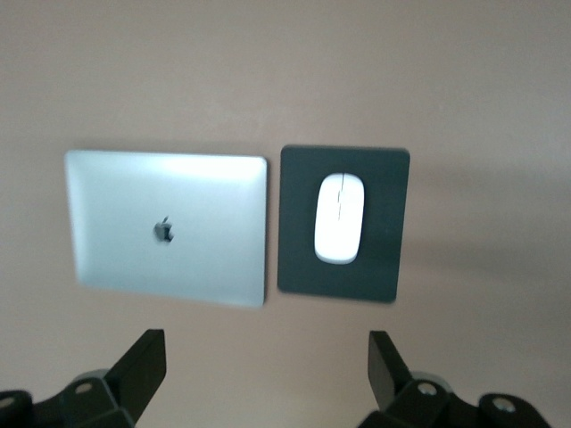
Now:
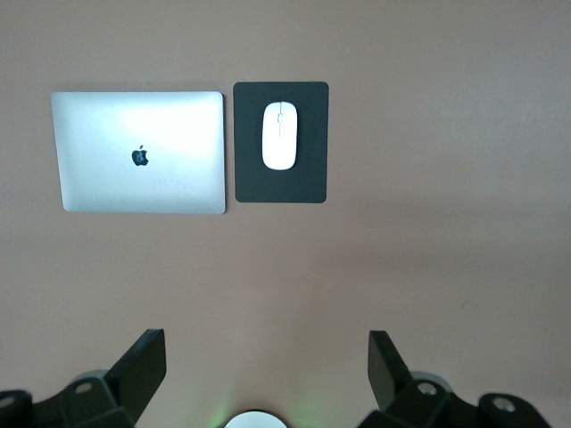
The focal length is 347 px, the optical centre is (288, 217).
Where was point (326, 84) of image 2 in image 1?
[406, 151]
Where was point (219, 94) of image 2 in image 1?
[263, 160]
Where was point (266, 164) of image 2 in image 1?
[318, 251]
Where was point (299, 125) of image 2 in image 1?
[366, 204]
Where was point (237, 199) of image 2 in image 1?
[280, 288]
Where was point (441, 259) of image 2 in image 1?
[555, 390]
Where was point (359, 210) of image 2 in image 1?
[439, 316]
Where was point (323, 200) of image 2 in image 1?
[392, 298]
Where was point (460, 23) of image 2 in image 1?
out of view
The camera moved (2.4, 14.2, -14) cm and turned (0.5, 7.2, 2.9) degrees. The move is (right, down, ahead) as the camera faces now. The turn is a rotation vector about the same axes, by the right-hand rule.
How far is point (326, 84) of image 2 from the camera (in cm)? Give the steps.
Match in image 1: (406, 151)
Lens distortion: small
With the camera's turn undone = (406, 151) rotated by (-0.5, -7.2, -2.9) degrees = (356, 152)
Disparity in y = 152 - 84 = 68 px
Pixels from centre = 152 - 217 = -65 px
Depth = (focal length * move down - pixels from centre * move ahead) / disparity = (347 * 14.2 - (-65) * (-14)) / 68 = (4927.4 - 910) / 68 = 4017.4 / 68 = 59.1 cm
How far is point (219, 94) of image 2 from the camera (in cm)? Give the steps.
Match in image 1: (263, 160)
Lens distortion: small
With the camera's turn undone = (263, 160) rotated by (-0.5, -7.2, -2.9) degrees = (216, 165)
Disparity in y = 165 - 94 = 71 px
Pixels from centre = 165 - 217 = -52 px
Depth = (focal length * move down - pixels from centre * move ahead) / disparity = (347 * 14.2 - (-52) * (-14)) / 71 = (4927.4 - 728) / 71 = 4199.4 / 71 = 59.1 cm
